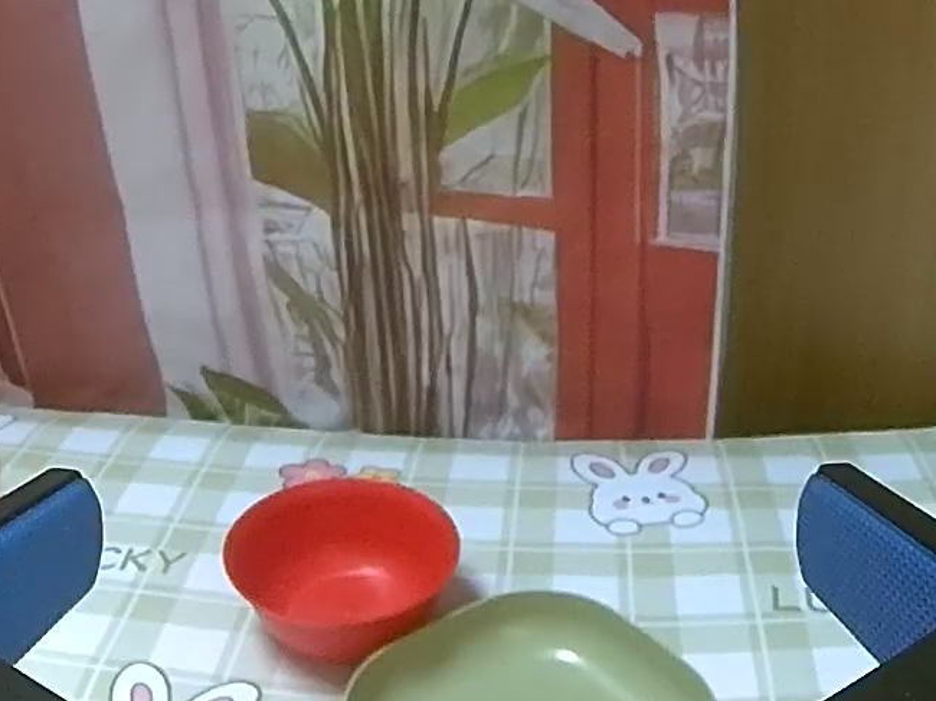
Edge to edge, how wide is the red bowl? -> Approx. 108mm
Range to the red bowl? -> Approx. 551mm
how far between the red bowl @ column 342, row 564 and the green plate @ column 517, row 681 -> Approx. 123mm
